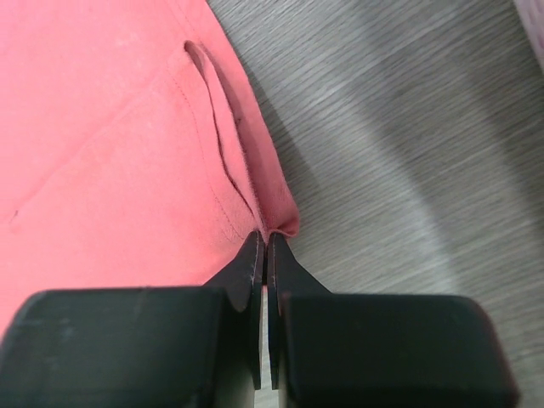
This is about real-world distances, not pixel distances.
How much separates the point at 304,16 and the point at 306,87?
38 mm

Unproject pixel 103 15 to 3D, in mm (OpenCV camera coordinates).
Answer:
(-103, -114, 199)

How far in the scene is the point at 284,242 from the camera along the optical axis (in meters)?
0.132

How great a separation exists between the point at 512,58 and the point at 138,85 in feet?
0.654

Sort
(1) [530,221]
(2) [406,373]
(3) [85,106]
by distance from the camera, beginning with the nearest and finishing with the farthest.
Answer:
1. (2) [406,373]
2. (1) [530,221]
3. (3) [85,106]

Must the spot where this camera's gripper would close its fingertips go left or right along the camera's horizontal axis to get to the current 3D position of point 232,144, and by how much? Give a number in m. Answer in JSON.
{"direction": "left", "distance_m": 0.020}

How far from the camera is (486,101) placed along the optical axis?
0.157m

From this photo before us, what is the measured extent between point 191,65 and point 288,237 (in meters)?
0.113

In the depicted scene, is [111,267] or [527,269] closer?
[527,269]

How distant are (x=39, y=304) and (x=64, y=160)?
22.5 centimetres

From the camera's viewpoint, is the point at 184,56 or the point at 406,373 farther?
the point at 184,56

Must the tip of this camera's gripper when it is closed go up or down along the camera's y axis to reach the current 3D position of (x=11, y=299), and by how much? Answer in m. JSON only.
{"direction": "down", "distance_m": 0.056}

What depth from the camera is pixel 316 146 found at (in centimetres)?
18.2

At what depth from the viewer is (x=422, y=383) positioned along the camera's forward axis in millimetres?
30

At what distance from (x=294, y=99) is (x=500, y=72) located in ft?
0.326

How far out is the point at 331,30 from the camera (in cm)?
17.5

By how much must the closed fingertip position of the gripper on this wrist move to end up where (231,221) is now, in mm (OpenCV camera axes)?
(-22, -7, 47)

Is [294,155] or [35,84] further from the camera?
[35,84]

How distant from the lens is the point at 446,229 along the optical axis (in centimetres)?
16.7

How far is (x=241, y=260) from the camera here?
0.109m

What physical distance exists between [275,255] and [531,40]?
14.3 centimetres

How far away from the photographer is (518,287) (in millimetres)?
159

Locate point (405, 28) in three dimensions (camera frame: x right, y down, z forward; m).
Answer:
(0.066, -0.088, 0.165)

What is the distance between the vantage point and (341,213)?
18.1 centimetres

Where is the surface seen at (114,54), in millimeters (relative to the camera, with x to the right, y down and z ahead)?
(-98, -91, 202)

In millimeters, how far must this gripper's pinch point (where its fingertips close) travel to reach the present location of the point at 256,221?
37

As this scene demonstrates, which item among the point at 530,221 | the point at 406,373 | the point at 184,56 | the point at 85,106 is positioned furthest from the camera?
the point at 85,106
